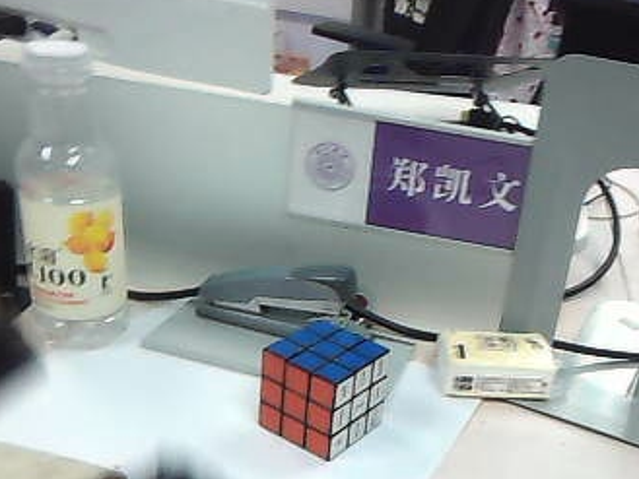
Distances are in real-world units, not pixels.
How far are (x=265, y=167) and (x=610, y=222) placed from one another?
437 mm

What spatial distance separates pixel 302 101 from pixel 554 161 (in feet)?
0.591

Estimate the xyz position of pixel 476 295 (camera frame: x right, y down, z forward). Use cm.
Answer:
(11.8, 4.2, 65.7)

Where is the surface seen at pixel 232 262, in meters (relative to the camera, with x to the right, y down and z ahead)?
(-0.068, 0.019, 0.706)

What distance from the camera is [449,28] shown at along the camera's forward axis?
65.03 inches

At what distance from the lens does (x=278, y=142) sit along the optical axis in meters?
0.651

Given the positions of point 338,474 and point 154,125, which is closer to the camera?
point 338,474

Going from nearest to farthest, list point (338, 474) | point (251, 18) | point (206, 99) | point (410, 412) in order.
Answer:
point (338, 474), point (410, 412), point (206, 99), point (251, 18)

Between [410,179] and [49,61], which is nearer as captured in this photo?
[49,61]

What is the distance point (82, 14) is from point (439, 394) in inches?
18.05

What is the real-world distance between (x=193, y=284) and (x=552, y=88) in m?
0.322

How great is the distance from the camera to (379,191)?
64.3cm

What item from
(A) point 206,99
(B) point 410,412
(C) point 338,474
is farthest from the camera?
(A) point 206,99

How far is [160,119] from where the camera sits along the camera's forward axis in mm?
672

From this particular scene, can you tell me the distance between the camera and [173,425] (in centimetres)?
55.5

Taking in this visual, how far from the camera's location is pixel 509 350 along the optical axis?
0.607 meters

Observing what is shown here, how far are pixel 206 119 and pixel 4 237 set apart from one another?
0.175 m

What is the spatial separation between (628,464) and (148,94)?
423 millimetres

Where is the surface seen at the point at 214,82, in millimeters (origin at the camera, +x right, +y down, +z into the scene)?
(-88, -133, 788)

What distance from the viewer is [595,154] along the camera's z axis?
0.568 meters

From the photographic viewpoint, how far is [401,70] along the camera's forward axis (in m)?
0.964

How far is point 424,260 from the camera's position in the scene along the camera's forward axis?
2.155ft

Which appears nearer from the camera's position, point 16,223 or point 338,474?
point 338,474
